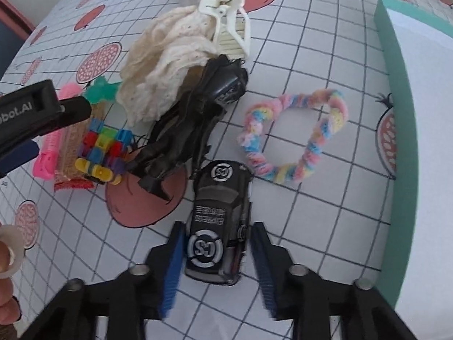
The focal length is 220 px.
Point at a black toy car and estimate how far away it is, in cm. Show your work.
Pixel: (219, 230)
Edges: (208, 283), (228, 160)
Apparent size = sqrt((228 - 208)**2 + (283 - 160)**2) = 125 px
Actual size ~ 6.8 cm
Distance = focal length * actual size / apparent size = 220 * 6.8 / 125 = 12.0 cm
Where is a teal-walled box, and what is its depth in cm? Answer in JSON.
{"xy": [394, 95], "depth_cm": 12.0}
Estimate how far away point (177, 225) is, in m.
0.112
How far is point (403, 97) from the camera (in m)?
0.105
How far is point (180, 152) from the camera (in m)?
0.134
